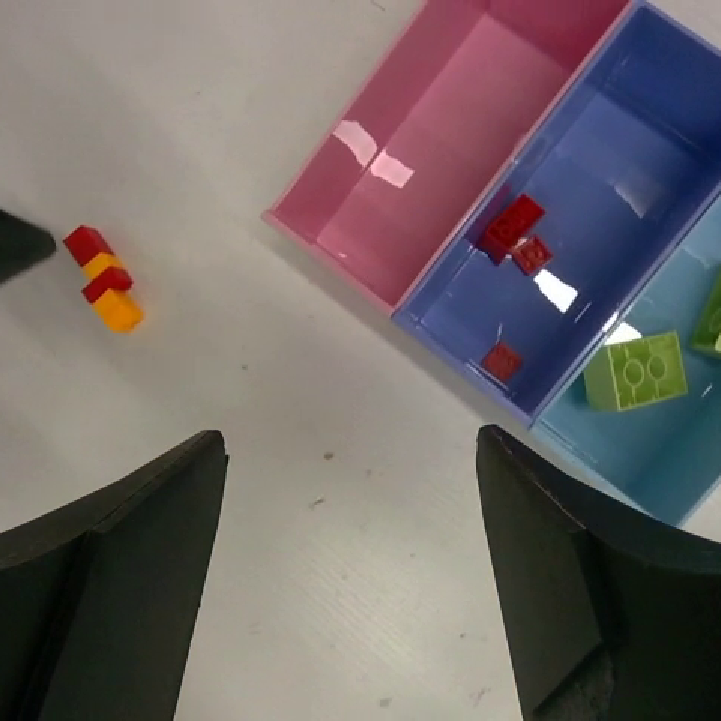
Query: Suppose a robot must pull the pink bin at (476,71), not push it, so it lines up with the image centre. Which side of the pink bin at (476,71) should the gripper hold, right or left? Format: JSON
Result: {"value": "left"}
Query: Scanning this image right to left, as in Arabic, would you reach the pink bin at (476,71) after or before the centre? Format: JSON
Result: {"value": "before"}
